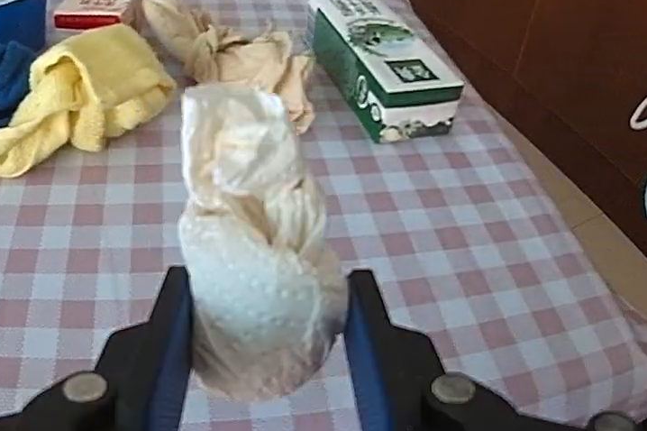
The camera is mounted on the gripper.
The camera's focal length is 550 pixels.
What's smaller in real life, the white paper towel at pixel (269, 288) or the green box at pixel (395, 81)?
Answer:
the white paper towel
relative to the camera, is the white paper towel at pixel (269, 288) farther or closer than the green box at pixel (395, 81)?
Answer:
closer
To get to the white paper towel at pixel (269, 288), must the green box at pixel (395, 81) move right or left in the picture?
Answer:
left
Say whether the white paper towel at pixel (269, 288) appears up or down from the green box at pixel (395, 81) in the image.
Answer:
down
